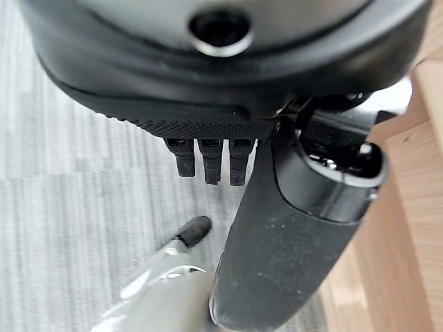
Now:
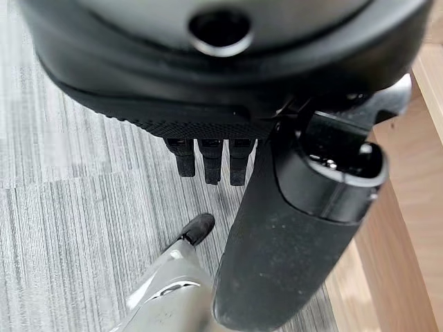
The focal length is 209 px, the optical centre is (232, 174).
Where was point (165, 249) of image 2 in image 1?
[160, 247]
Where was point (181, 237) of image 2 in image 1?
[176, 238]
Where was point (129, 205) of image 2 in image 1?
[128, 202]
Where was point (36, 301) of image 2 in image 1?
[34, 288]
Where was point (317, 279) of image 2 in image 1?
on the gripper
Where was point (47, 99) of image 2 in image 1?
[56, 93]
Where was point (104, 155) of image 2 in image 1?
[107, 151]
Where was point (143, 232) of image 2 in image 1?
[140, 229]
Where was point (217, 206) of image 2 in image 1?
[216, 206]
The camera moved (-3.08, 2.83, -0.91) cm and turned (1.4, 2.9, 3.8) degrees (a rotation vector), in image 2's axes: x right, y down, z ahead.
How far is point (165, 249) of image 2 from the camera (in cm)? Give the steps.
Same point in image 1: (160, 247)
Lens distortion: small
Corrected for the turn = (160, 247) rotated by (-1.4, -2.9, -3.8) degrees = (153, 259)
Shift in x = 153 − 165 = -12 px
Pixels from centre = 153 − 232 = -79 px
Depth = (focal length × move right − pixels from centre × move ahead) / shift = (209 × (-3.08) − (-79) × (-0.91)) / (-12) = (-643.72 − 71.89) / (-12) = -715.61 / (-12) = 59.6 cm
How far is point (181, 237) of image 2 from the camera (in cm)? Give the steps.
Same point in image 1: (176, 238)
Lens distortion: small
Corrected for the turn = (176, 238) rotated by (-1.4, -2.9, -3.8) degrees = (169, 249)
Shift in x = 169 − 181 = -12 px
Pixels from centre = 169 − 232 = -63 px
Depth = (focal length × move right − pixels from centre × move ahead) / shift = (209 × (-3.08) − (-63) × (-0.91)) / (-12) = (-643.72 − 57.33) / (-12) = -701.05 / (-12) = 58.4 cm
